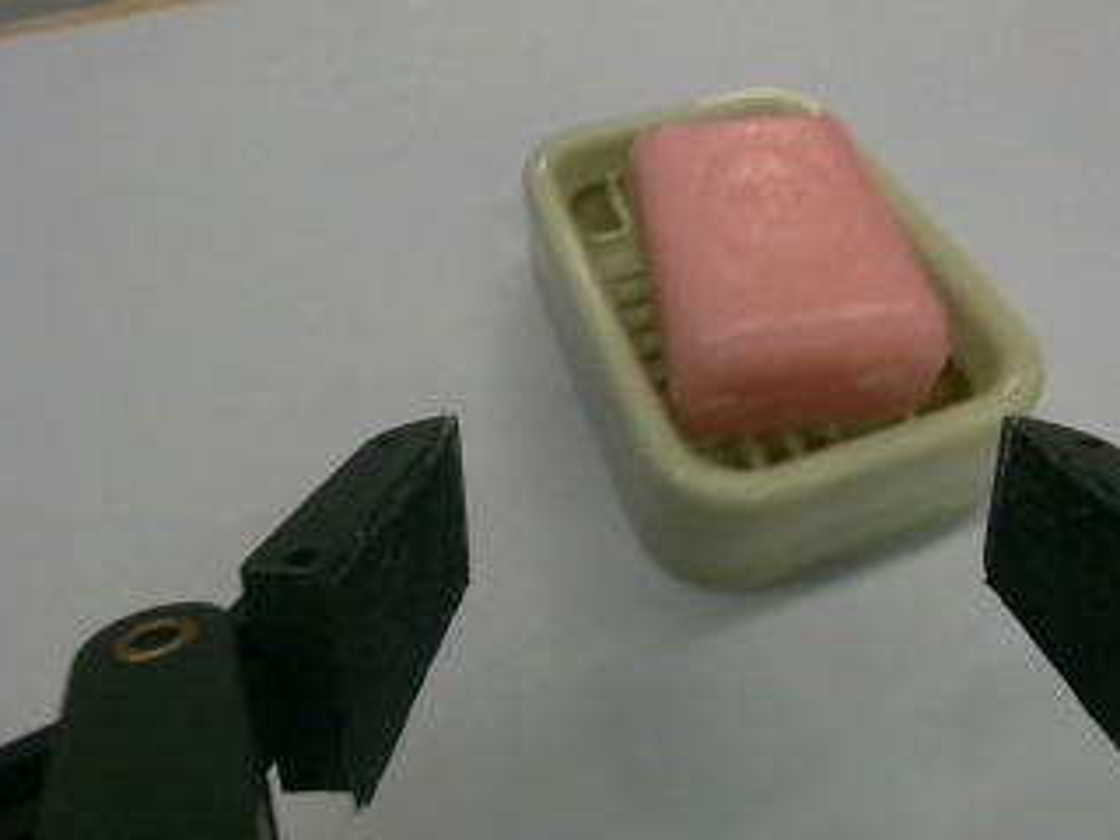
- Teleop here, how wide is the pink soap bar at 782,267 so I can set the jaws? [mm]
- About 51 millimeters, judging by the image.
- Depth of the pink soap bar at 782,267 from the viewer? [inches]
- The camera is 5.7 inches from the pink soap bar at 782,267.
